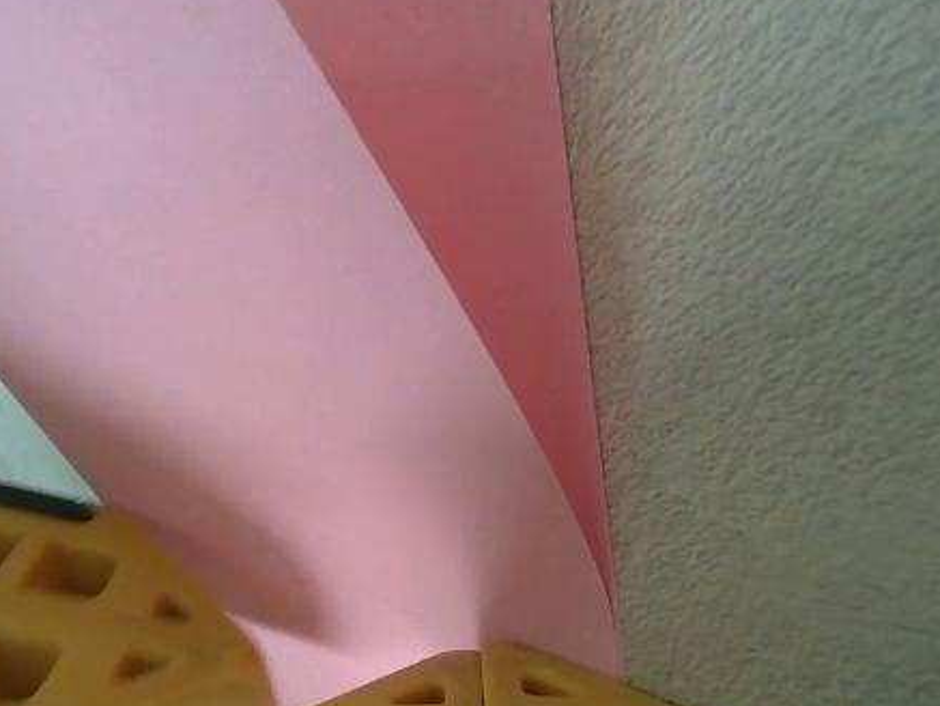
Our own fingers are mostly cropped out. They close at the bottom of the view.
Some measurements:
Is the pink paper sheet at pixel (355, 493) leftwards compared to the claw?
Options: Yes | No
Yes
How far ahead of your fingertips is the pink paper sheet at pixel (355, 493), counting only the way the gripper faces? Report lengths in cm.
1.3 centimetres
